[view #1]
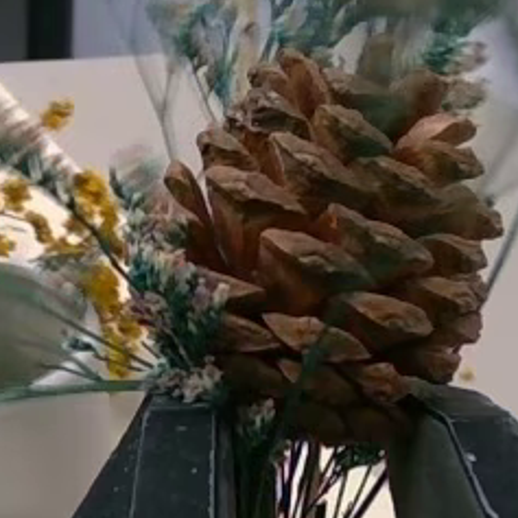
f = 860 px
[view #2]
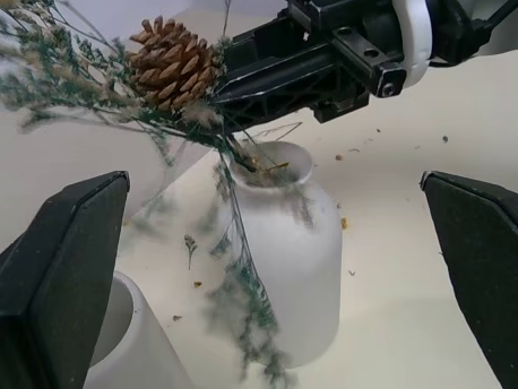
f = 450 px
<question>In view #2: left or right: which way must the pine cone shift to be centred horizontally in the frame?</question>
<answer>right</answer>
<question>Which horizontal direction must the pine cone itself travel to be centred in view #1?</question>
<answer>left</answer>
